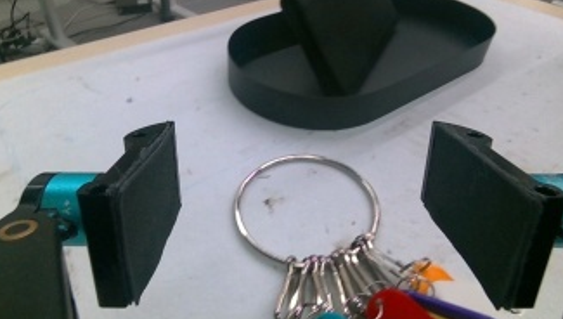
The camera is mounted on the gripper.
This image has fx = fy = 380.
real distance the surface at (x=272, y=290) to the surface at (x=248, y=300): 1.3 centimeters
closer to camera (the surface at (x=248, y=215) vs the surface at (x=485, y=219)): the surface at (x=485, y=219)
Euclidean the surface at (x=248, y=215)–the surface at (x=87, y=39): 183.2 centimeters
